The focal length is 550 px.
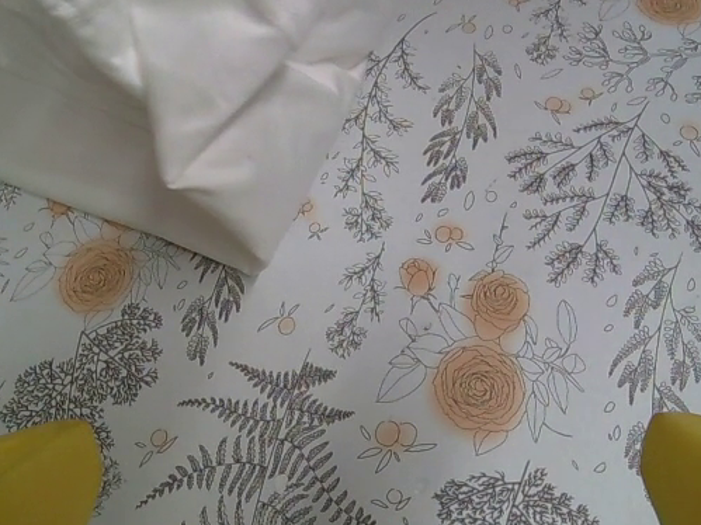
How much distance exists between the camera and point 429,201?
0.275 meters

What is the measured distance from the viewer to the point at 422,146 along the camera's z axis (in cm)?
29.0

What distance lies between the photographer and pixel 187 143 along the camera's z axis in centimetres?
20.2

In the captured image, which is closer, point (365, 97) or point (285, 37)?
point (285, 37)

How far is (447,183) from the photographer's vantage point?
0.915 ft

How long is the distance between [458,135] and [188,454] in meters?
0.204

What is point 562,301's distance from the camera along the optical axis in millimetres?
248

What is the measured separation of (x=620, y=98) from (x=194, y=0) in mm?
224

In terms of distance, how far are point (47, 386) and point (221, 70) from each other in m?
0.169

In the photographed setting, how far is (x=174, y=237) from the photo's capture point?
11.07 inches

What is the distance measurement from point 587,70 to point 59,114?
0.309 meters

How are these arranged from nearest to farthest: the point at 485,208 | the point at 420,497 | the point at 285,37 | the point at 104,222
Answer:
the point at 285,37 < the point at 420,497 < the point at 485,208 < the point at 104,222

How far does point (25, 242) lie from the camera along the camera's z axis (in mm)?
291

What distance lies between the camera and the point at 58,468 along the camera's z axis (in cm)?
8.6

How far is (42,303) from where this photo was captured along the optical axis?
0.902ft

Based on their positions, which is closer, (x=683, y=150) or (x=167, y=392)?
(x=167, y=392)

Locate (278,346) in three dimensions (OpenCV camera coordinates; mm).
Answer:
(-33, 38, 253)

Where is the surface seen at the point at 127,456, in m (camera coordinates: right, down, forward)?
(-0.097, 0.084, 0.240)

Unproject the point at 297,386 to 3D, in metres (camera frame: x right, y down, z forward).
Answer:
(-0.024, 0.055, 0.245)

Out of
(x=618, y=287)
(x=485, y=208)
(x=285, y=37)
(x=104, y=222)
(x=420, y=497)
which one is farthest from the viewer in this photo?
(x=104, y=222)

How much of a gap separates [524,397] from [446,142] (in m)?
0.136

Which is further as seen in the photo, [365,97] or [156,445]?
[365,97]

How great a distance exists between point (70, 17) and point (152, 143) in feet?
0.419
